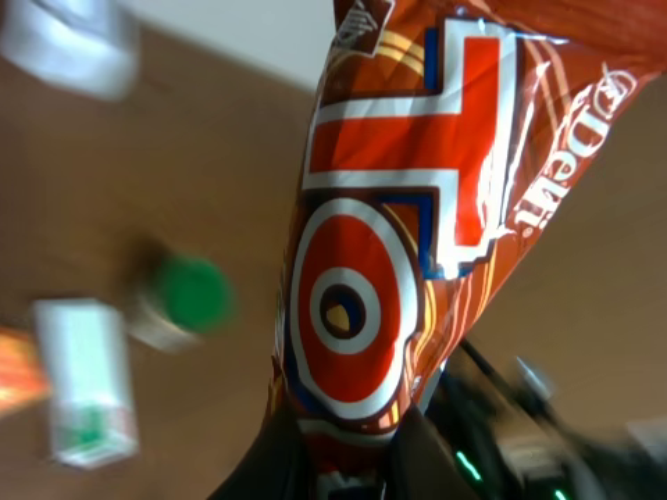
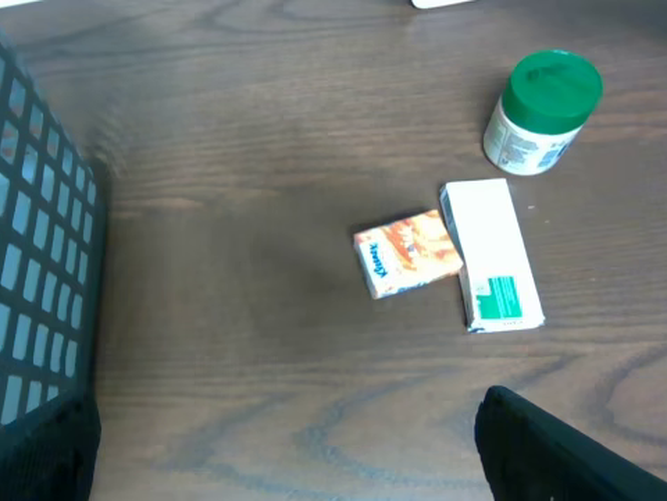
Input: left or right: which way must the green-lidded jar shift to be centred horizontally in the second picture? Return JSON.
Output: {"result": "left"}
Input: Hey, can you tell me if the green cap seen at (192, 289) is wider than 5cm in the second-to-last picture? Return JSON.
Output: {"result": true}
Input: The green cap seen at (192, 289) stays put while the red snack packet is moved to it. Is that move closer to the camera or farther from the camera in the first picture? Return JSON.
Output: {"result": "farther"}
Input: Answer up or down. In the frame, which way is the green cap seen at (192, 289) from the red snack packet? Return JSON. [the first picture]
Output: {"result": "down"}
